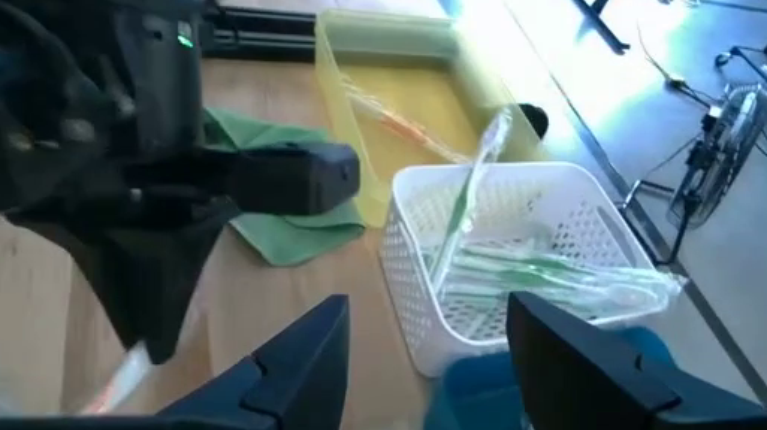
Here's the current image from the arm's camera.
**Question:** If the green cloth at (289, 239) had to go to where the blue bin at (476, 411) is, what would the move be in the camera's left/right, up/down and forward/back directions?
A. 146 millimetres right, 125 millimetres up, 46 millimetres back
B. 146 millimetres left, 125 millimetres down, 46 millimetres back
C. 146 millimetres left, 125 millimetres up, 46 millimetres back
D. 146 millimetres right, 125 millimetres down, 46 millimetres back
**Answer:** D

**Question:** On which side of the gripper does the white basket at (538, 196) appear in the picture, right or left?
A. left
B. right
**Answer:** B

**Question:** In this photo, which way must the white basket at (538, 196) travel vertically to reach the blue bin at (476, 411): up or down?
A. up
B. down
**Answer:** B

